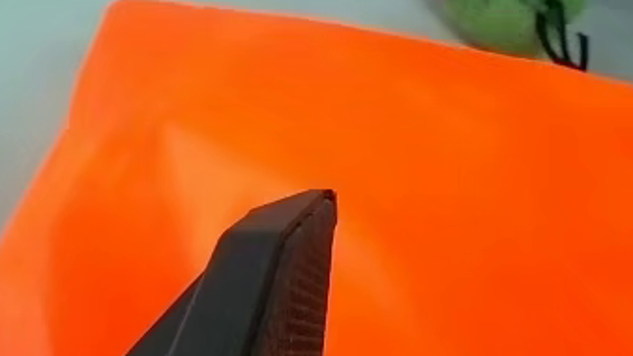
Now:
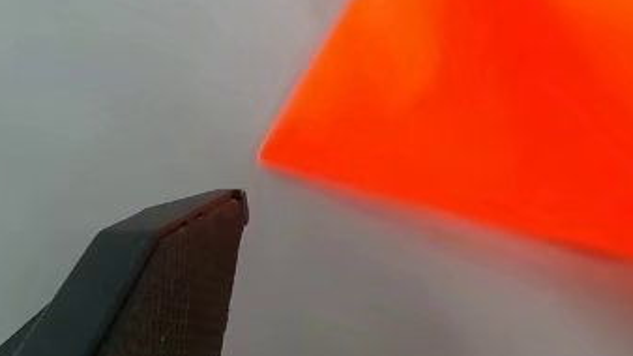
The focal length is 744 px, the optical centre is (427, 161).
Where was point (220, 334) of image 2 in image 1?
on the gripper
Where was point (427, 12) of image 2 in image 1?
[55, 315]
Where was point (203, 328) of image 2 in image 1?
on the gripper
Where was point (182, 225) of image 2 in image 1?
on the gripper
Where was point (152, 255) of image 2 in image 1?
on the gripper
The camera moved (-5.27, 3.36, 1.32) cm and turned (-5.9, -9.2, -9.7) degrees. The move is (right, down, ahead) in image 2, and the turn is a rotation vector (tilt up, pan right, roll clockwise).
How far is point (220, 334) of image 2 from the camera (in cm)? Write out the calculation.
Match in image 1: it moves with the camera, so can't triangulate
Depth by eye ≈ 9.0 cm
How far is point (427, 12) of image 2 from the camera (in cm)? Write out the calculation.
Match in image 1: (55, 315)
Lens distortion: small
Corrected for the turn = (55, 315) rotated by (5.9, 9.2, 9.7) degrees = (185, 179)
Disparity in x = 185 - 427 = -242 px
Pixels from centre = 185 - 427 = -242 px
Depth = (focal length * move right - pixels from centre * move ahead) / disparity = (744 * (-5.27) - (-242) * 1.32) / (-242) = (-3920.88 - (-319.44)) / (-242) = -3601.44 / (-242) = 14.9 cm
